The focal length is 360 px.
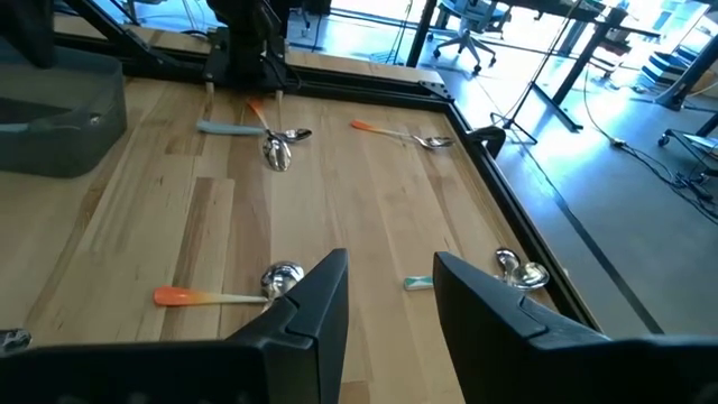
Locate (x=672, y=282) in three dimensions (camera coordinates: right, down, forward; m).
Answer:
(1.625, 0.427, 1.920)

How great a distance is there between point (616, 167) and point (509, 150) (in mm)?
896

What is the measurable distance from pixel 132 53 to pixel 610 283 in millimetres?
2114

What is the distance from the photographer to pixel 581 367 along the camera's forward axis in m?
0.047

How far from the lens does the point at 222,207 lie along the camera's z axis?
1.363ft

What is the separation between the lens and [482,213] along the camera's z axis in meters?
0.513

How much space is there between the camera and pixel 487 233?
1.595 ft

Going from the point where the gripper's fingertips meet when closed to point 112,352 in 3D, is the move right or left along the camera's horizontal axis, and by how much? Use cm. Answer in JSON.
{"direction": "left", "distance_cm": 3.4}

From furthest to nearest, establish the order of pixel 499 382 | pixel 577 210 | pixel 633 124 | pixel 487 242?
pixel 633 124
pixel 577 210
pixel 487 242
pixel 499 382

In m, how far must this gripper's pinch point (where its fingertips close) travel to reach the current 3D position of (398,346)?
0.263

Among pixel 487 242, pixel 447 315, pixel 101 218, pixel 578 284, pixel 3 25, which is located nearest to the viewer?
pixel 447 315

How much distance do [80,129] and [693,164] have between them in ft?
13.149

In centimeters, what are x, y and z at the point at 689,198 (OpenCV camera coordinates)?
(234.6, -2.7, 262.7)

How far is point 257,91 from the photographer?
0.596m

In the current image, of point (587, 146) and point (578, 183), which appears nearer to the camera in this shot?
point (578, 183)

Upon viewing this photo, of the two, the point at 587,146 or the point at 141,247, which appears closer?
the point at 141,247

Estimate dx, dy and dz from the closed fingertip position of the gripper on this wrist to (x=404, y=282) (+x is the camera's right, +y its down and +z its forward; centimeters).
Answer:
(3.1, 6.9, 28.7)

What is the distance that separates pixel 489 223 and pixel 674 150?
3640 millimetres

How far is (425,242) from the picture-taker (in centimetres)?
44.8

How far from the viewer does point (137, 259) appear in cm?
34.5

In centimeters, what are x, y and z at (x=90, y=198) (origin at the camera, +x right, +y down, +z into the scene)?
(-29.0, -0.4, 38.1)

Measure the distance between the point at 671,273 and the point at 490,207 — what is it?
210.5cm

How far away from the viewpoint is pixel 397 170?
54.2 centimetres

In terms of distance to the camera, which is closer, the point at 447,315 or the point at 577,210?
the point at 447,315

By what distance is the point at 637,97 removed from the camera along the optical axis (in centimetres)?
398.6

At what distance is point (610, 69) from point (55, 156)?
16.941 ft

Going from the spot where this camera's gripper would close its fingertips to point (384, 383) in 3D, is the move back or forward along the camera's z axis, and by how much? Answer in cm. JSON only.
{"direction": "forward", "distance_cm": 20.6}
